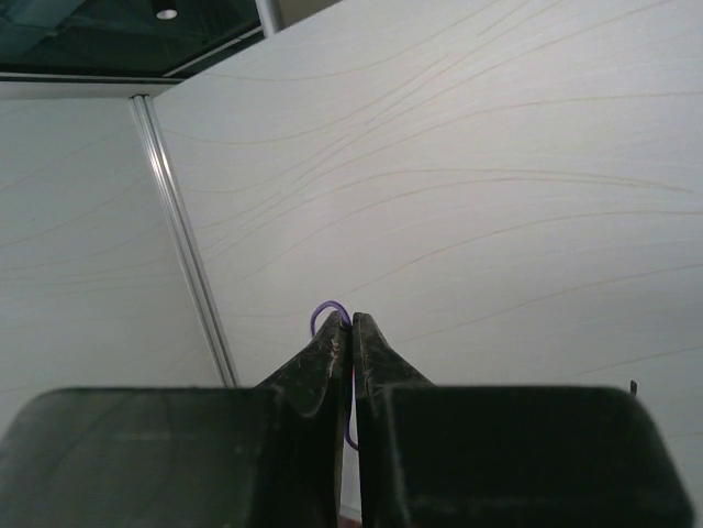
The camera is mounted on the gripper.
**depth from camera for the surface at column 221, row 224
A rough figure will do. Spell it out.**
Eighty-seven centimetres

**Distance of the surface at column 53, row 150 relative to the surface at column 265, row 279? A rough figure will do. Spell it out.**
Forty-three centimetres

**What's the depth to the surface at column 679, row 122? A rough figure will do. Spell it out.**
Forty-four centimetres

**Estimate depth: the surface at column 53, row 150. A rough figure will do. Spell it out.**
Seventy-four centimetres

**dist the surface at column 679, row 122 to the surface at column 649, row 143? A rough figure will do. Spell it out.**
Three centimetres

